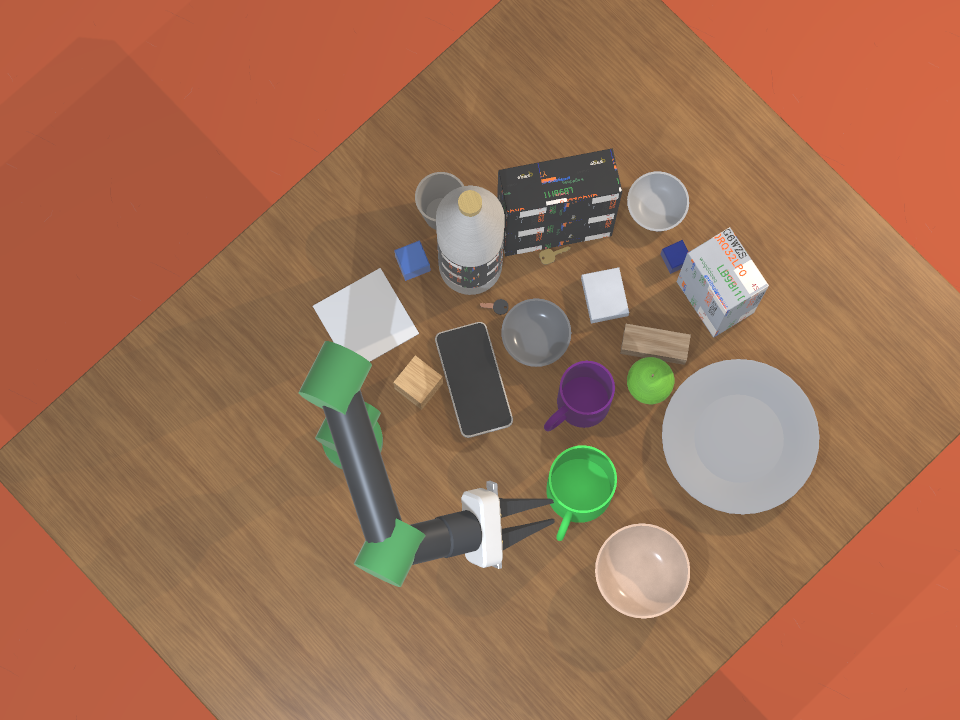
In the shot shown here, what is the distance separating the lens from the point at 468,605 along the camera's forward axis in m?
2.936

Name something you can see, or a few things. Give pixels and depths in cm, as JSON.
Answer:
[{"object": "tile", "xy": [366, 317], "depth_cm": 301.3}, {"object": "bowl", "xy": [658, 201], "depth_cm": 304.8}]

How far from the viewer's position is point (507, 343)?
2991 mm

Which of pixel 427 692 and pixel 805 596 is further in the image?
pixel 805 596

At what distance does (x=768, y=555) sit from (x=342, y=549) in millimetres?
573

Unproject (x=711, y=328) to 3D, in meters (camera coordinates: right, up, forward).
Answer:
(0.315, 0.043, 2.990)

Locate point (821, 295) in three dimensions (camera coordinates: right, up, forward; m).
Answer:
(0.471, 0.089, 3.025)

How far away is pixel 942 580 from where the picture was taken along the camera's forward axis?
3.630m

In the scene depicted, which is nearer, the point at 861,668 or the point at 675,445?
the point at 675,445

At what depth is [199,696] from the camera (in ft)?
9.548

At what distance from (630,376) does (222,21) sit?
1248 millimetres

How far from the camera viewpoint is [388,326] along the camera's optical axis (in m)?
3.011

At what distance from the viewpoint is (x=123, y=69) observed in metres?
3.808

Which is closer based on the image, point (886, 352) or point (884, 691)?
point (886, 352)

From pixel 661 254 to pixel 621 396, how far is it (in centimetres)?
20.6

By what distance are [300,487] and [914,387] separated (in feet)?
2.781

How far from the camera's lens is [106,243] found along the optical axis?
12.283 feet

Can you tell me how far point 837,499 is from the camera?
296.7 centimetres
